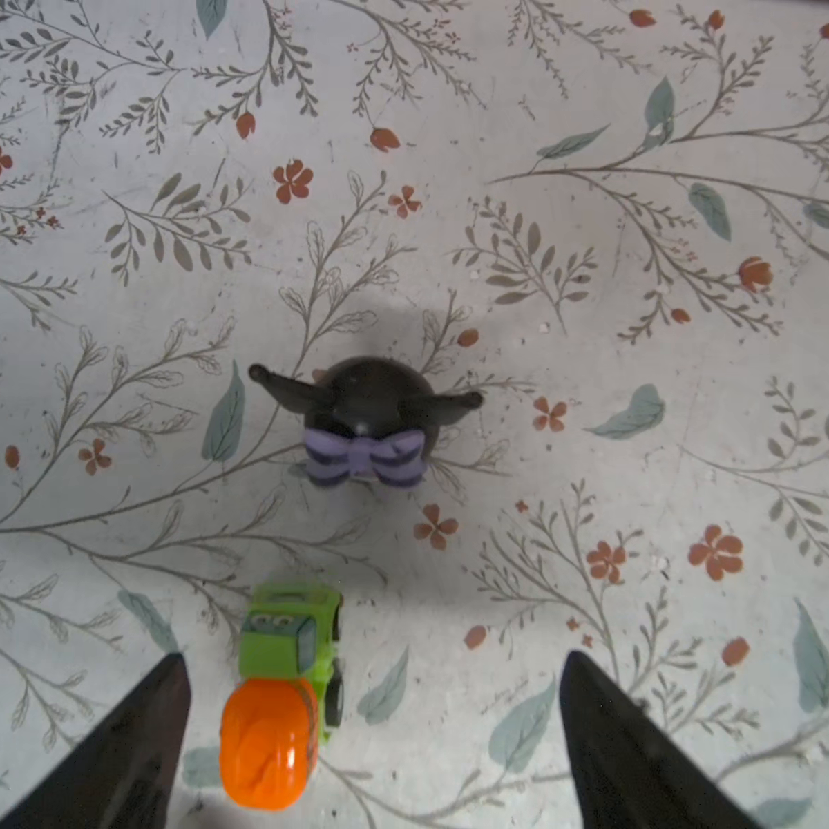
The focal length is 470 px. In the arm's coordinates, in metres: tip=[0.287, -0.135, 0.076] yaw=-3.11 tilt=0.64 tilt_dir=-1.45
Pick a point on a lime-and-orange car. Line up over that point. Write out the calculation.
Lime-and-orange car: pixel (282, 715)
Spot straight below the gripper: (383, 609)
Gap right in the picture ≈ -0.027 m
Gap up in the picture ≈ -0.019 m
Picture right, in the arm's axes = (cos(yaw), sin(yaw)) = (cos(-3.11), sin(-3.11)) = (-1.000, -0.032)
Picture up, in the arm's axes = (-sin(yaw), cos(yaw)) = (0.032, -1.000)
Move = gap right × picture right + gap up × picture up = -0.027 × (-1.000, -0.032) + (-0.019) × (0.032, -1.000) = (0.026, 0.020) m
Target = tip + move = (0.287, -0.135) + (0.026, 0.020) = (0.313, -0.115) m
Length of the move = √(0.026² + 0.020²) = 0.033 m
Lined up before moving (within 0.02 m)? 0.033 ≥ 0.02, so no
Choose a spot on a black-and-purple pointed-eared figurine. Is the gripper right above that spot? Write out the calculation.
Black-and-purple pointed-eared figurine: pixel (374, 412)
Spot straight below the gripper: (383, 609)
Gap right in the picture ≈ 0.001 m
Gap up in the picture ≈ 0.054 m
Picture right, in the arm's axes = (cos(yaw), sin(yaw)) = (cos(-3.11), sin(-3.11)) = (-1.000, -0.032)
Picture up, in the arm's axes = (-sin(yaw), cos(yaw)) = (0.032, -1.000)
Move = gap right × picture right + gap up × picture up = 0.001 × (-1.000, -0.032) + 0.054 × (0.032, -1.000) = (0.001, -0.054) m
Target = tip + move = (0.287, -0.135) + (0.001, -0.054) = (0.288, -0.189) m
Length of the move = √(0.001² + (-0.054)²) = 0.054 m
Lined up (within 0.02 m)? 0.054 ≥ 0.02, so no
